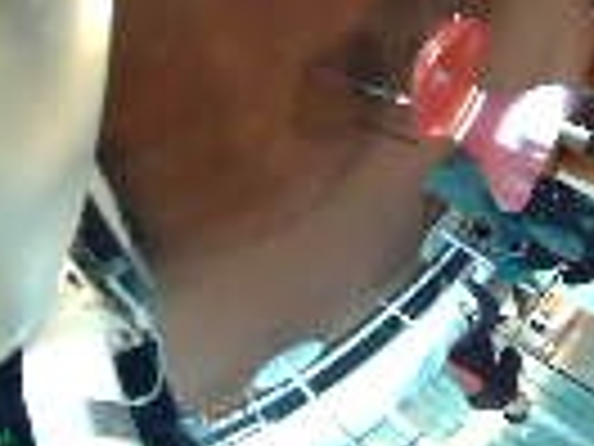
camera proximity the spot at 51,56 vs the spot at 389,11:
spot at 51,56
the spot at 434,65 depth from viewpoint (feet):
3.2
direct distance the spot at 411,313–the spot at 434,65 (feet):
9.4
